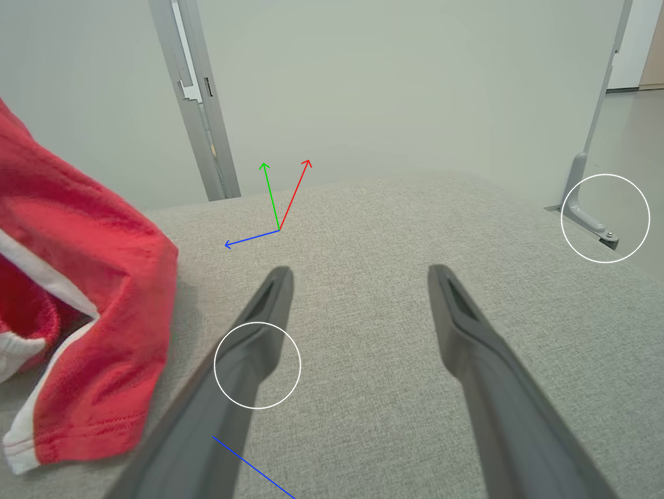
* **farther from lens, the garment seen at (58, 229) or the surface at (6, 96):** The surface at (6, 96).
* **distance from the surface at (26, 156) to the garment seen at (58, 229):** 44 mm.
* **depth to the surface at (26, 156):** 195 mm.
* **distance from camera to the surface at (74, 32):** 596 mm.
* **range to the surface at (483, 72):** 780 mm.
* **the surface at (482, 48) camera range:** 751 mm.
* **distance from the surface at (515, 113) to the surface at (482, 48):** 196 mm.
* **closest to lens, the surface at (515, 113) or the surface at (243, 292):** The surface at (243, 292).
